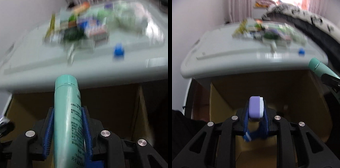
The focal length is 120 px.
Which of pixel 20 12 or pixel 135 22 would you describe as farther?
pixel 20 12

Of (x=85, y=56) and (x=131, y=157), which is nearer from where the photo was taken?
(x=131, y=157)

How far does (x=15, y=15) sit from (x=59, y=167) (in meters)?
1.022

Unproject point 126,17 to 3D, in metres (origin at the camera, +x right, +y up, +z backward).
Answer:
(0.113, 0.165, -0.261)

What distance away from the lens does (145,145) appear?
0.214 feet

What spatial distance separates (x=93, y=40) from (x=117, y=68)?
3.74 inches

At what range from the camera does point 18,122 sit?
335mm

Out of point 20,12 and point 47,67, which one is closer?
point 47,67

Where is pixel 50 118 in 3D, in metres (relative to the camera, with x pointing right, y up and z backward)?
(-0.028, -0.030, -0.099)

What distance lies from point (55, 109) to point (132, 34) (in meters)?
0.260

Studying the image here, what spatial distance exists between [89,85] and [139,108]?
0.124m

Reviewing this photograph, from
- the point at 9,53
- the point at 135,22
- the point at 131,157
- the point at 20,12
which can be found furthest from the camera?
the point at 20,12

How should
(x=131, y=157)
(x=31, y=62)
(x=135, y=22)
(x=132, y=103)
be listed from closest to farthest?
(x=131, y=157) → (x=135, y=22) → (x=132, y=103) → (x=31, y=62)

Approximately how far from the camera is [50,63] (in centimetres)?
29.5

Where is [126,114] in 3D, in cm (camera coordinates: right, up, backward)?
(13.2, -9.2, -35.0)

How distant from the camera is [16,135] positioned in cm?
31.1

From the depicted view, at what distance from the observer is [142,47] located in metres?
0.227

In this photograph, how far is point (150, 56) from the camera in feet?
0.666

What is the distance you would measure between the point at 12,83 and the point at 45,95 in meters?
0.101

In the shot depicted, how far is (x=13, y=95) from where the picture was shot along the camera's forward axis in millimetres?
332

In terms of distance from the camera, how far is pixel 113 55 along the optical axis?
237 millimetres

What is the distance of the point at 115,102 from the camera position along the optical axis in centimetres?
30.2

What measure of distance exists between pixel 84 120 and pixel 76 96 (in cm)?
3.0
